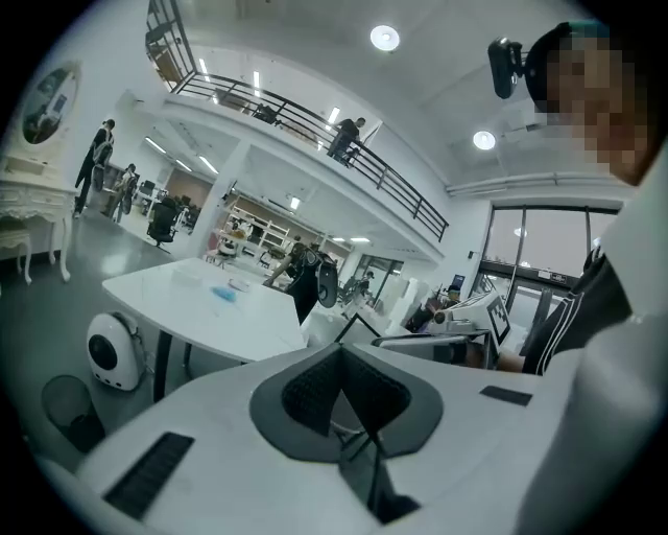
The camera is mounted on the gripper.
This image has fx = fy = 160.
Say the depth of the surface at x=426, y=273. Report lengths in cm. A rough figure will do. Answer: Estimated at 438 centimeters.
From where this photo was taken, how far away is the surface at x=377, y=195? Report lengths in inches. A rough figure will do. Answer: Close to 120 inches.
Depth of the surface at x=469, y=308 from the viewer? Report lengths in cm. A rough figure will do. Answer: Looks like 16 centimeters.
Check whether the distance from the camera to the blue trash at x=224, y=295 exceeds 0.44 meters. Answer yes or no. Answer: yes
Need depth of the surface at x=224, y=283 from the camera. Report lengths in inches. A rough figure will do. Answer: 28 inches, roughly.
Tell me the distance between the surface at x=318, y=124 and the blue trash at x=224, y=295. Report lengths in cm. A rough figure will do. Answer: Around 377 centimeters, point to point.
